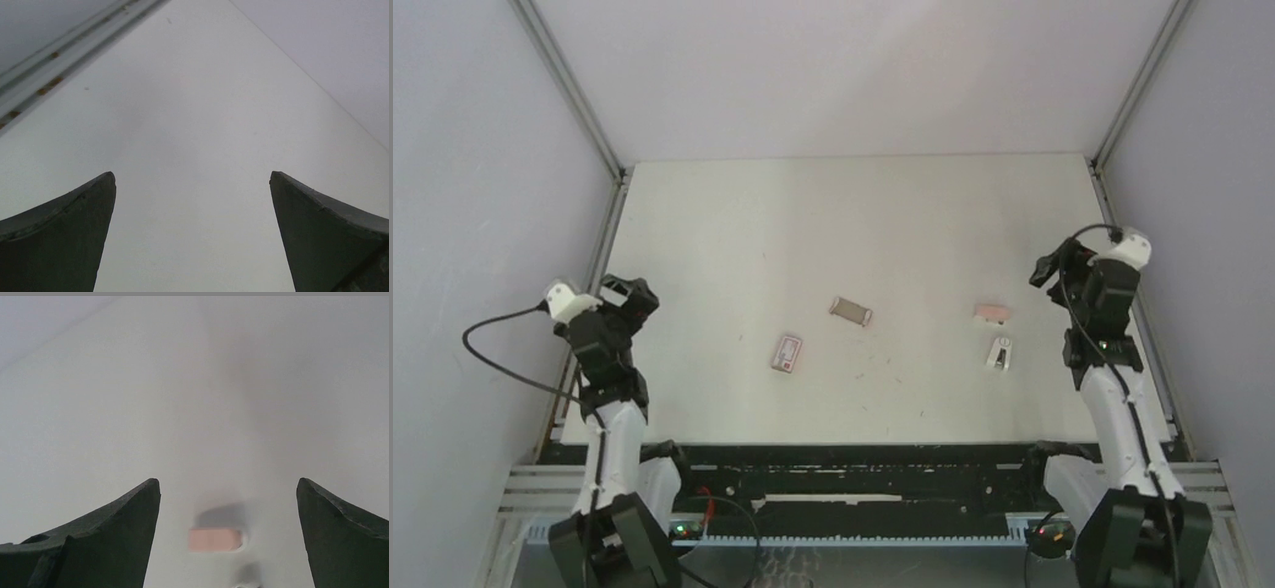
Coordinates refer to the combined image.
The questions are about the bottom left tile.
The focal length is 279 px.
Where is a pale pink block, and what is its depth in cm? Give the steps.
Pixel: (213, 539)
Opposite edges: (215, 528), (215, 551)
Span in pixels = 551 - 528 = 23 px
Physical span ≈ 2.3 cm
Depth = focal length × physical span / span in pixels = 279 × 2.3 / 23 = 27.9 cm
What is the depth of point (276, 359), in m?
0.35
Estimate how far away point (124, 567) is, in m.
0.10
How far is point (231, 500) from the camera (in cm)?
31.9
